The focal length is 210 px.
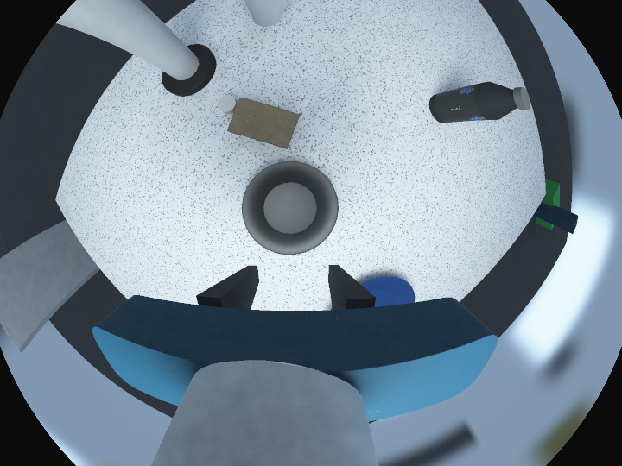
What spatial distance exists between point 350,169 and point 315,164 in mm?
55

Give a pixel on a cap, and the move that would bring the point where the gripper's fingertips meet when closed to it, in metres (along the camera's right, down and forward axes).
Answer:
(227, 104), offset (-0.104, -0.208, 0.090)

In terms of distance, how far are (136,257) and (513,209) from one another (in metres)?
0.96

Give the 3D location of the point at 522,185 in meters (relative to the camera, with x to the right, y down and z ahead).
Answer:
(0.632, -0.141, 0.371)

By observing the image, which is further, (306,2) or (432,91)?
(432,91)

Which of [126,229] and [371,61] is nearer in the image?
[371,61]

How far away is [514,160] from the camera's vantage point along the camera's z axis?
338 millimetres

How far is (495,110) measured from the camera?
159 millimetres

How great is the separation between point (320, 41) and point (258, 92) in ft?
0.43

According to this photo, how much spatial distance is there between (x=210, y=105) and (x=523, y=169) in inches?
31.10

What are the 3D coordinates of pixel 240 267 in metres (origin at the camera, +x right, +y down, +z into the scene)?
(-0.123, 0.061, 0.343)

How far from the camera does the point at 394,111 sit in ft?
0.92

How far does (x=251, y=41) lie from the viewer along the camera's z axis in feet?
0.69

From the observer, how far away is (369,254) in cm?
36.7

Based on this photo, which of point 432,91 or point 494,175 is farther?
point 494,175

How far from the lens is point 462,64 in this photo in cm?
24.4

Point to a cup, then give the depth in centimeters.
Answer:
(266,11), 15.9 centimeters

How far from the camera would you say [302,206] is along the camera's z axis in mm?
315

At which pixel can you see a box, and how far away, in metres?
(263, 122), 0.246 metres

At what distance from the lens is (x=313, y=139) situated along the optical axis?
0.28 m

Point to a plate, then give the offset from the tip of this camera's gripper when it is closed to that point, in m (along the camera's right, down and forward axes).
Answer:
(289, 208), offset (-0.020, -0.067, 0.171)

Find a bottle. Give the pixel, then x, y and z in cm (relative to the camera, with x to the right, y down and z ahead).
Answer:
(478, 103), at (23.0, -17.9, 17.6)
